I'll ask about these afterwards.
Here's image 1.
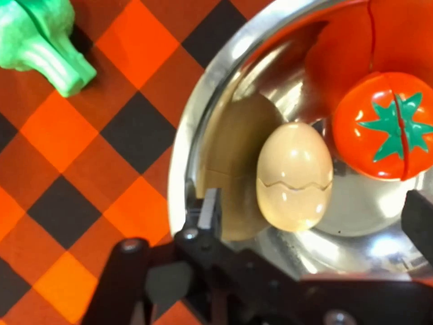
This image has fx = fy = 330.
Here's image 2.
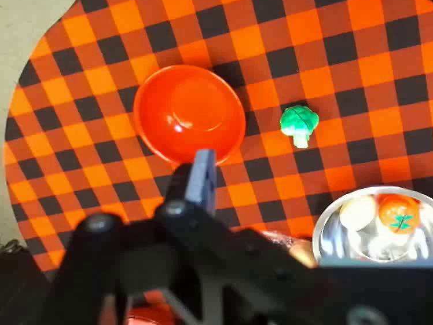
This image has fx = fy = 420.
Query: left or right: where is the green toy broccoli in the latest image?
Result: right
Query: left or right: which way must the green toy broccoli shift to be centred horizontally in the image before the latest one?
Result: right
